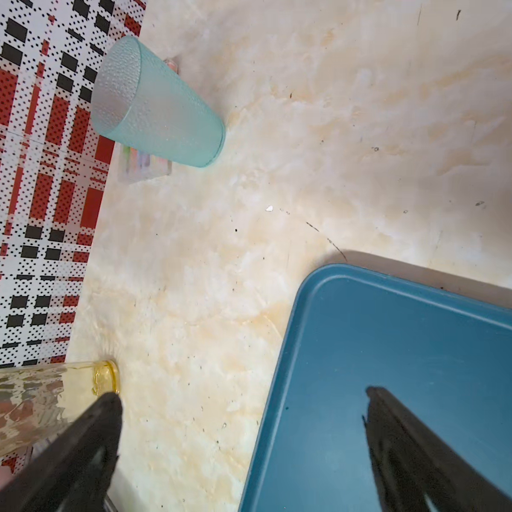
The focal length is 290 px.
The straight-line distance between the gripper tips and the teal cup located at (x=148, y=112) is 22.7 centimeters.
